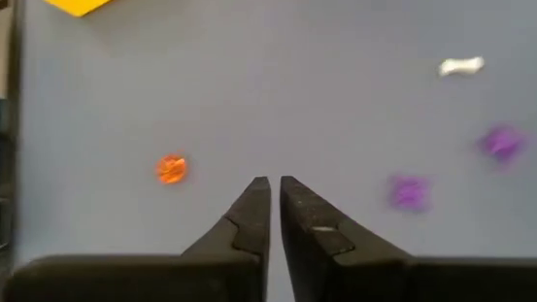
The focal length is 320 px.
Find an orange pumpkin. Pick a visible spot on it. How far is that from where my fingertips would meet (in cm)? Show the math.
Where the fingertips would meet: at (276, 193), depth ≈ 10.9 cm
Orange pumpkin: at (171, 168), depth ≈ 26.5 cm
Ahead = object depth - fingertip depth = 26.5 - 10.9 = 15.6 cm
Right of the fingertips ≈ -7.3 cm
Down from the fingertips ≈ 0.6 cm
Distance = √(ahead² + right² + down²) = √(15.6² + (-7.3)² + 0.6²) = 17.2 cm
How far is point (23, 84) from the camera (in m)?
0.338
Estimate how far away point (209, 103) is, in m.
0.280
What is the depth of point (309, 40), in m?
0.275
